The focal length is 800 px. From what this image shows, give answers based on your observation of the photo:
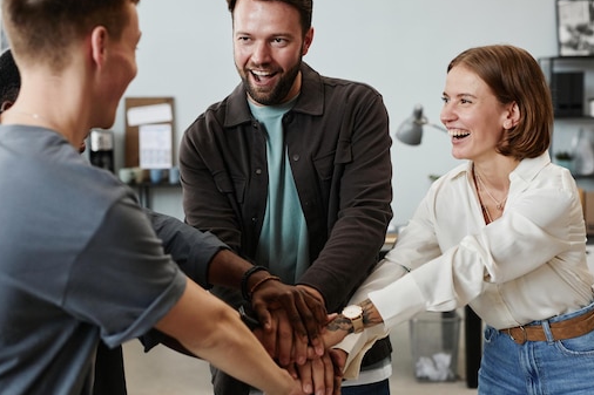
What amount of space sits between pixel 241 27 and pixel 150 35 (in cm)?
437

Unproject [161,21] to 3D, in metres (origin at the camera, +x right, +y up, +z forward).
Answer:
(-1.03, 1.33, 6.00)

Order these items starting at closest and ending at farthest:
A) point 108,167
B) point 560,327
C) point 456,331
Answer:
1. point 560,327
2. point 456,331
3. point 108,167

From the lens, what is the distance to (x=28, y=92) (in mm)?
1142

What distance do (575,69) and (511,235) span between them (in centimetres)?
489

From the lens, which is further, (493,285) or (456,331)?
(456,331)

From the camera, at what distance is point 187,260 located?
5.63 ft

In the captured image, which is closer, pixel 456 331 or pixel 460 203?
pixel 460 203

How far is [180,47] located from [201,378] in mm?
2652

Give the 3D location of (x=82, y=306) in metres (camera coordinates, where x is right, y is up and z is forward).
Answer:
(-0.28, -0.14, 1.03)

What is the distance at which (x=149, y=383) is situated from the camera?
14.6 feet

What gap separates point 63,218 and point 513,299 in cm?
111

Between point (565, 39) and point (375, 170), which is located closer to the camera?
point (375, 170)

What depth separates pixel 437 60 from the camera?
6130 millimetres

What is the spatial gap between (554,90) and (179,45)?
284 centimetres

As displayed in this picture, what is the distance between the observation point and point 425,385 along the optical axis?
4354 millimetres

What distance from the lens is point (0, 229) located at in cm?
100

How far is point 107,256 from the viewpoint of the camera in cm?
101

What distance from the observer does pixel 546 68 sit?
6129 mm

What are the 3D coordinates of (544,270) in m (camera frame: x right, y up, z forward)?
(0.55, -0.16, 1.78)

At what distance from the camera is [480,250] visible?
1695 millimetres

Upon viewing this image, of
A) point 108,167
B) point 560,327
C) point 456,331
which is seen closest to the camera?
point 560,327

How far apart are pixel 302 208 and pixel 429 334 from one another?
271 centimetres
